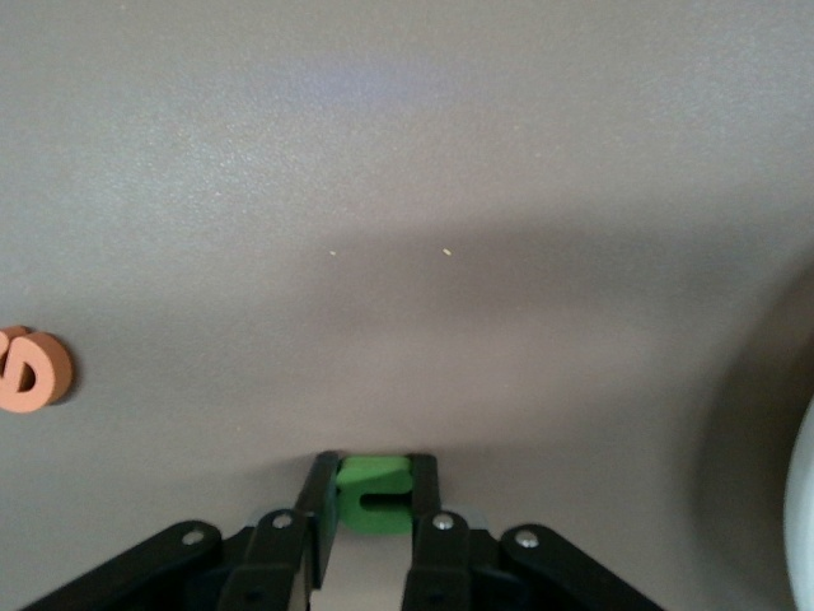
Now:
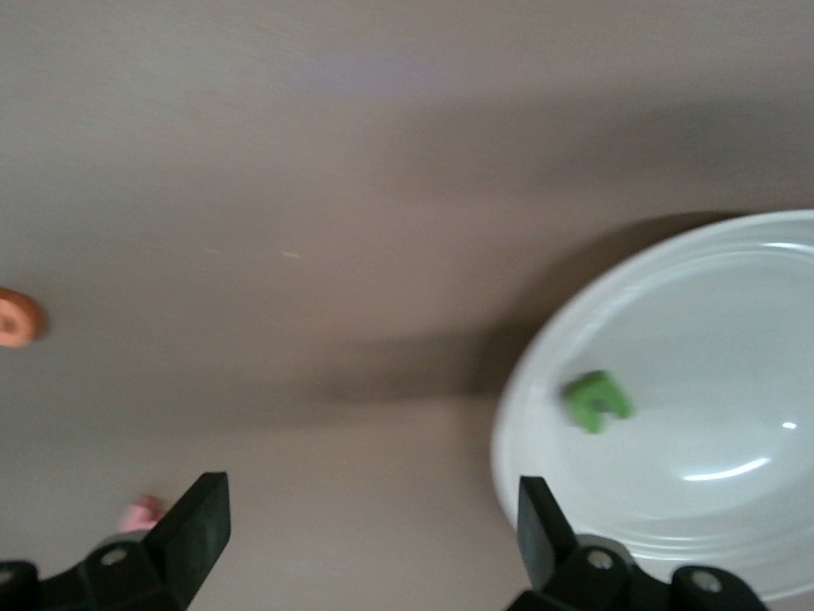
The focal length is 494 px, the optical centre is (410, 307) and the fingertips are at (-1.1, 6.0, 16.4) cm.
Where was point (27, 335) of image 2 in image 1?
[50, 391]
